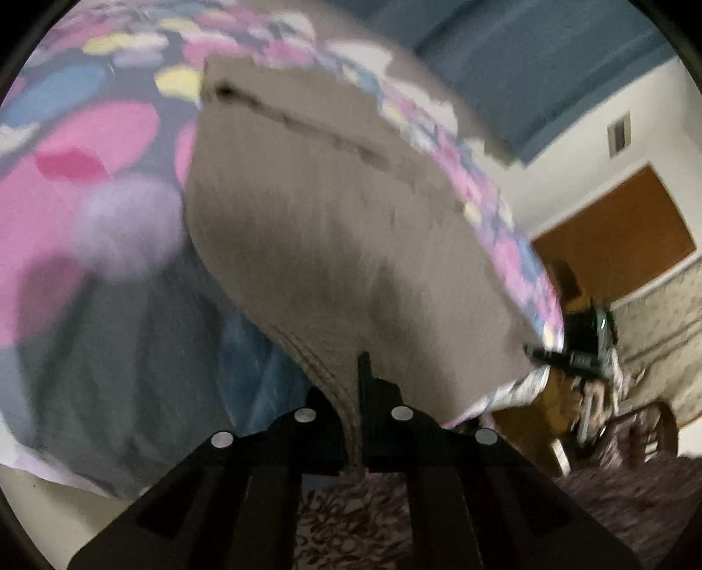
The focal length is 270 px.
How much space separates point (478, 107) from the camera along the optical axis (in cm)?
81.9

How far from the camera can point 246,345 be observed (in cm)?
13.4

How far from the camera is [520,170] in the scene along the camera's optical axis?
133.0 centimetres

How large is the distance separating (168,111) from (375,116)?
34.8cm

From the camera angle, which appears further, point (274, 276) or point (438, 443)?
point (274, 276)

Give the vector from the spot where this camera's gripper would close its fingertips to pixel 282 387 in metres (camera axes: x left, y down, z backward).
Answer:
(0.037, 0.016, -0.004)

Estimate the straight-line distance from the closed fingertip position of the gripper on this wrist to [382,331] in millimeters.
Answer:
61

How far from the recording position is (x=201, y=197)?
0.146 meters

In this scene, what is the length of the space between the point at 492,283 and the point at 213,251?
359 millimetres

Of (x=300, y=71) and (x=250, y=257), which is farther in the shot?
(x=300, y=71)

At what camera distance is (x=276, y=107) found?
23.9 centimetres

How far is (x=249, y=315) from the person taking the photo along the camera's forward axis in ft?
0.453

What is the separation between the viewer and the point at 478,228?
1.764 feet

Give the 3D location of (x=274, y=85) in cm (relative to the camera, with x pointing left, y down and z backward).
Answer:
(10.2, -27.4, -26.1)

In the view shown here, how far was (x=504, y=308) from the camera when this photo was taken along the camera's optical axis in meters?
0.342

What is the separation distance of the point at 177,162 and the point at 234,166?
0.151 feet

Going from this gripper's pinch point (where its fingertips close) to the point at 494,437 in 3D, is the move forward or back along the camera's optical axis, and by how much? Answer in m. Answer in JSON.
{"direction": "back", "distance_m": 0.063}

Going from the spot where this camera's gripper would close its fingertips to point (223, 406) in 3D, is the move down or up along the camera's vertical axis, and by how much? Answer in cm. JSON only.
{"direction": "down", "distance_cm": 2.1}

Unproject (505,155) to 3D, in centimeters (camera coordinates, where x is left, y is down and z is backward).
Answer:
(-88.1, -79.9, -120.3)

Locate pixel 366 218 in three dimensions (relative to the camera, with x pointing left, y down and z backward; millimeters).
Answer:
(-13, -69, -238)

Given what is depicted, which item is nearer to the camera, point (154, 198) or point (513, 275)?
point (154, 198)

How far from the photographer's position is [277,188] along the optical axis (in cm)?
18.8

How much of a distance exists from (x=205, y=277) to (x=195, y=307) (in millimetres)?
18

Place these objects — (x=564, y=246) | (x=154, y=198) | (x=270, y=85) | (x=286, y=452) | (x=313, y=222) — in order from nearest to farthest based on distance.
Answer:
(x=286, y=452) < (x=154, y=198) < (x=313, y=222) < (x=270, y=85) < (x=564, y=246)

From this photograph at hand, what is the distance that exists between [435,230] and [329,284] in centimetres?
19.1

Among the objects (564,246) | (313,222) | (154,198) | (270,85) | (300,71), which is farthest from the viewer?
(564,246)
